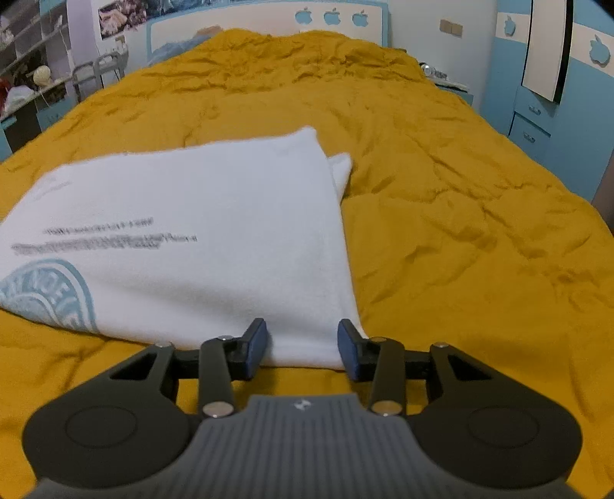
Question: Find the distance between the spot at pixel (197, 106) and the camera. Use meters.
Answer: About 0.580 meters.

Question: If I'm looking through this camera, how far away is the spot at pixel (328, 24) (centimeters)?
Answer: I'd estimate 134.3 centimeters.

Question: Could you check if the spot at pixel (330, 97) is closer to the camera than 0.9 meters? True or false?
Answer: True

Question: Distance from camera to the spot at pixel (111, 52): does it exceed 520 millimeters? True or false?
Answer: True

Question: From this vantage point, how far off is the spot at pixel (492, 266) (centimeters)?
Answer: Roughly 19.0 centimeters.

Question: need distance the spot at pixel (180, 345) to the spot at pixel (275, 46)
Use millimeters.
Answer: approx 1430 millimeters

